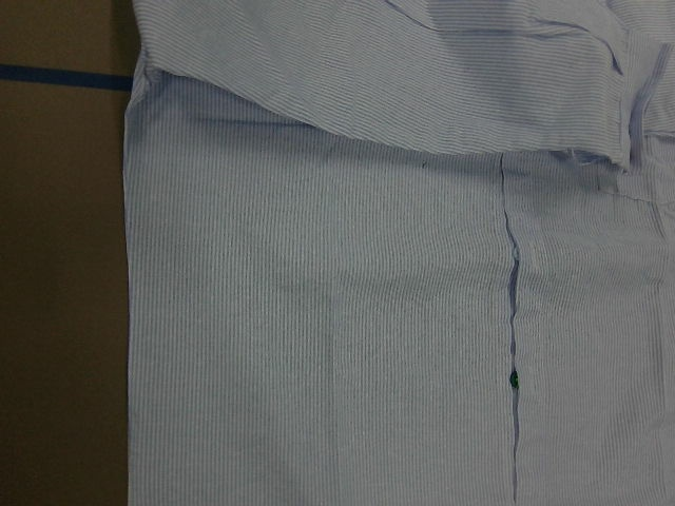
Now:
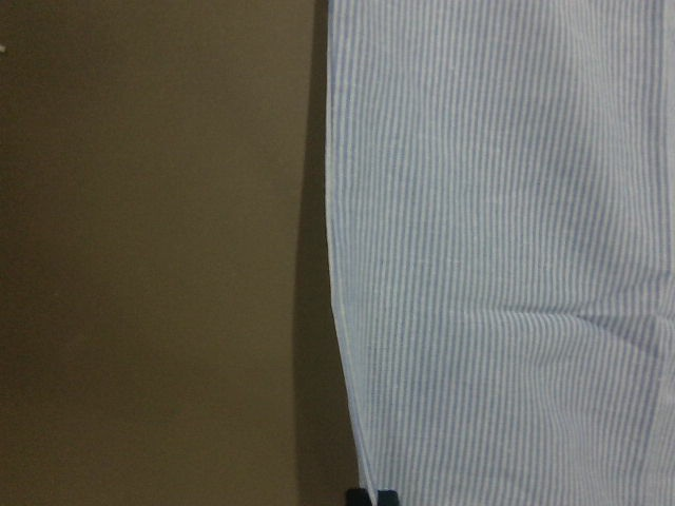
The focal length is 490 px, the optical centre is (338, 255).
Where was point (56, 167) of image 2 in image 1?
out of view
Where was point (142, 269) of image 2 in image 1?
out of view
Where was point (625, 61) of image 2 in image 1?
[313, 401]
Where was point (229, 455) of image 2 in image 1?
out of view
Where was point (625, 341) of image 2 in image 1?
out of view
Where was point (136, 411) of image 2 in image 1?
out of view
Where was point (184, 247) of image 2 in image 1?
out of view
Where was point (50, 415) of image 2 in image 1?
out of view
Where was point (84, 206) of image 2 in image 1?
out of view
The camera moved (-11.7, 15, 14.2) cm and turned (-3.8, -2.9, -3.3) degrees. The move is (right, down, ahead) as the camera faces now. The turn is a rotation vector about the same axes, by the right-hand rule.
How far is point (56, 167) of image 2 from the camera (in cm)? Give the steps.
In image 1: out of view, so can't triangulate
Depth ~ 15.5 cm
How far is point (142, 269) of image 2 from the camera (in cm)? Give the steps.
In image 1: out of view, so can't triangulate
Depth ~ 15.9 cm
